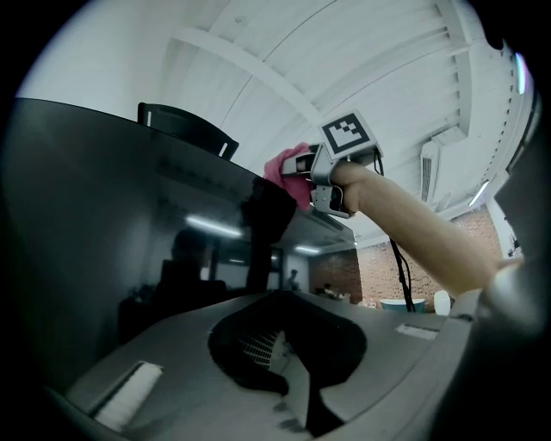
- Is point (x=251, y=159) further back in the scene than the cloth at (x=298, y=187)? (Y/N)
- Y
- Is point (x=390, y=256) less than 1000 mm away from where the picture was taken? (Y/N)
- N
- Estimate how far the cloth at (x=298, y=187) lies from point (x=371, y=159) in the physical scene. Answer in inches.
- 5.4 in
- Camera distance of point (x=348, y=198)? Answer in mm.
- 186 mm
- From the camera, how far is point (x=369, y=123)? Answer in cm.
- 102.7 cm
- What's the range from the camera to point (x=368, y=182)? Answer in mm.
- 160 mm
